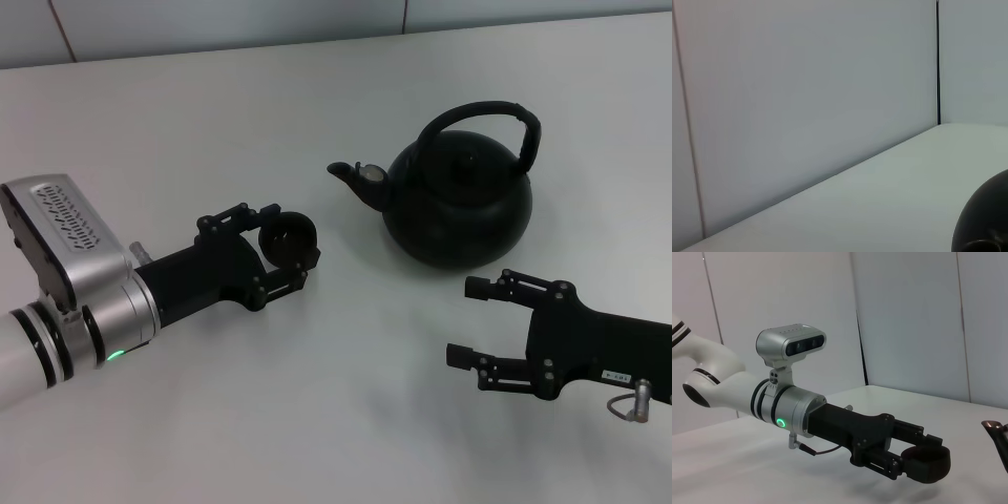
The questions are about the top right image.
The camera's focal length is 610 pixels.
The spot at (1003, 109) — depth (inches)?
The spot at (1003, 109) sits about 30.3 in away.
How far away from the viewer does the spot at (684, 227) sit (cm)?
It's roughly 49.0 cm from the lens.
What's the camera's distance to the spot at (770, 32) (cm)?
54.4 cm from the camera.
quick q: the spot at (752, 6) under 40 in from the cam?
yes
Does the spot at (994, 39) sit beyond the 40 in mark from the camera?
no
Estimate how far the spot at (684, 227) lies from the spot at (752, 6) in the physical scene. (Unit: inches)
approx 7.5 in
